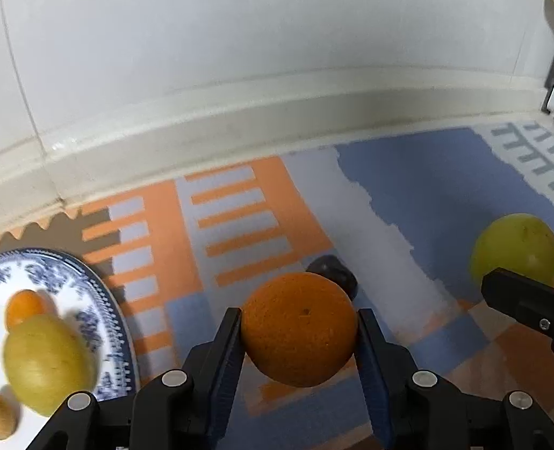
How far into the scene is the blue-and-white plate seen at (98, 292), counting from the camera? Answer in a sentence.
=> The blue-and-white plate seen at (98, 292) is at a depth of 16.8 centimetres.
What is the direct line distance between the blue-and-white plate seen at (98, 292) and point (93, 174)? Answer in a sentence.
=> The 3D distance between the blue-and-white plate seen at (98, 292) and point (93, 174) comes to 12.0 centimetres.
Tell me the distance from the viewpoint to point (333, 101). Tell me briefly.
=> The range from the camera to point (333, 101) is 28.7 centimetres.
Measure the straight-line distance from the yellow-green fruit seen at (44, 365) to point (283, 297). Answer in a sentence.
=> The yellow-green fruit seen at (44, 365) and point (283, 297) are 11.1 centimetres apart.
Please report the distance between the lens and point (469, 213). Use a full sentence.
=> The distance between the camera and point (469, 213) comes out to 23.4 centimetres.
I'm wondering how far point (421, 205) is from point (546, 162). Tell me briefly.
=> distance from point (546, 162) to point (421, 205) is roughly 23.2 centimetres
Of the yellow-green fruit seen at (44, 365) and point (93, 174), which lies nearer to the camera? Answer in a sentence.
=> The yellow-green fruit seen at (44, 365) and point (93, 174) differ in depth, and the closer of them is the yellow-green fruit seen at (44, 365).
